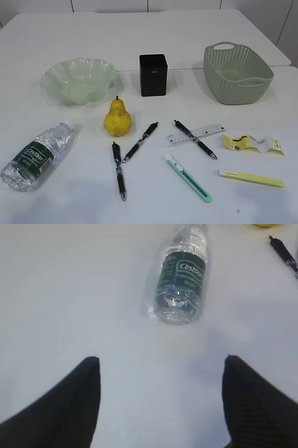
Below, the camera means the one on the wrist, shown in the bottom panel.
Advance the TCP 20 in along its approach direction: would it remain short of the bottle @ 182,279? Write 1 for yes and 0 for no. 0
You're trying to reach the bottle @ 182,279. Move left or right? Right.
